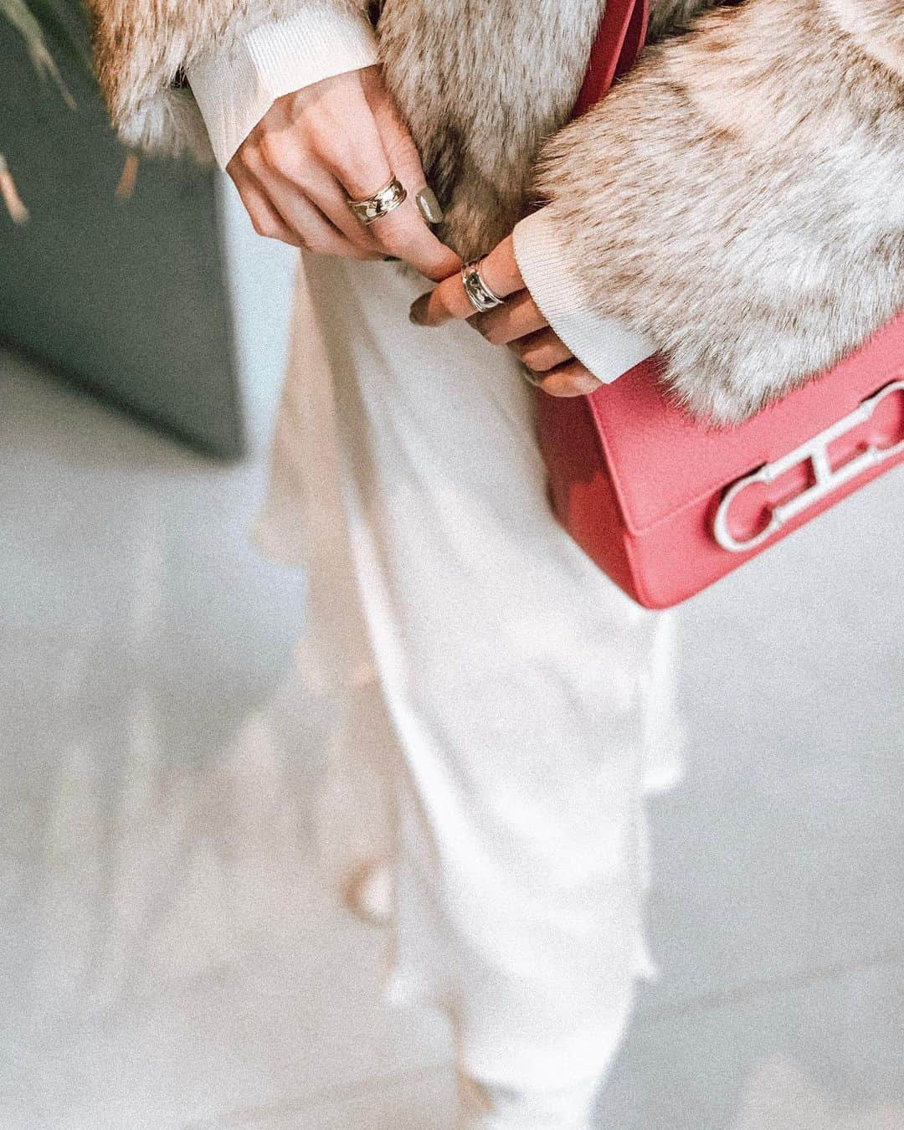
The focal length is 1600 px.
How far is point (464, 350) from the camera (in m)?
0.947
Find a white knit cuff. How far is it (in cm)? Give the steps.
Pixel: (571, 305)
Endpoints: (516, 223), (625, 371)
Span in pixels = √((625 - 516)² + (371 - 223)²) = 184 px
Real span ≈ 9.2 cm
Depth = focal length · real span / span in pixels = 1600 · 9.2 / 184 = 80.0 cm
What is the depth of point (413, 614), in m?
1.035
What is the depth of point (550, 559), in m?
1.002
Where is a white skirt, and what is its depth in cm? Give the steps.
Pixel: (467, 680)
Endpoints: (354, 262), (574, 1076)
Span in pixels = √((574 - 354)² + (1076 - 262)²) = 843 px
Real span ≈ 56.5 cm
Depth = focal length · real span / span in pixels = 1600 · 56.5 / 843 = 107.2 cm
